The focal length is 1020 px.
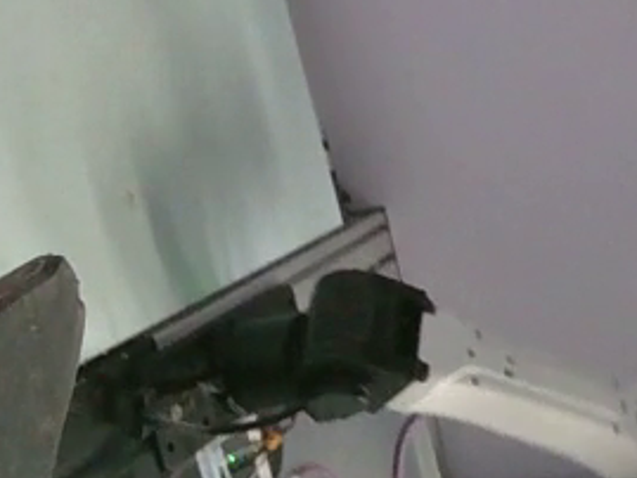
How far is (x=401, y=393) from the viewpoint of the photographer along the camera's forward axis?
64.5 cm

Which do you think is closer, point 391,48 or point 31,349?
point 31,349

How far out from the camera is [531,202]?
929 mm

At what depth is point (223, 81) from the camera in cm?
79.4

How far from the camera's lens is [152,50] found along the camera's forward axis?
71.8 centimetres

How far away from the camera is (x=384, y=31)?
949mm

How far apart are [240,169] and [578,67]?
31.7 cm

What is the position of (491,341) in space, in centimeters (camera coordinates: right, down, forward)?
(11.4, 6.6, 67.0)

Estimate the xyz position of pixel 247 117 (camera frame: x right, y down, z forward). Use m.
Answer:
(-0.056, -0.099, 0.814)

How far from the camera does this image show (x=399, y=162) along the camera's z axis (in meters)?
0.977

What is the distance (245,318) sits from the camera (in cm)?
73.8

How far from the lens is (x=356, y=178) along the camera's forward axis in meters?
1.002

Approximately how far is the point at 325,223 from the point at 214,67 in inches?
7.50

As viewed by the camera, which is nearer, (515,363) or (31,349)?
(31,349)

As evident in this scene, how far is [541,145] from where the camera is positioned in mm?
911

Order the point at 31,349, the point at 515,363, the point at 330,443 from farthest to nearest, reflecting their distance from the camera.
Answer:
the point at 330,443 → the point at 515,363 → the point at 31,349

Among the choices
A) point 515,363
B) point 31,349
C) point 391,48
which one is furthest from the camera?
point 391,48

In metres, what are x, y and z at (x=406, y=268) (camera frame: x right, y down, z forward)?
(0.087, 0.027, 1.004)

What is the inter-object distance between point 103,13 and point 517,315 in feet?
1.619

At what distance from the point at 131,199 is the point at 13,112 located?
0.354 feet

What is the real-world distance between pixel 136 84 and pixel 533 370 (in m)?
0.329

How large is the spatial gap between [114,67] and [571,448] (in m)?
0.395
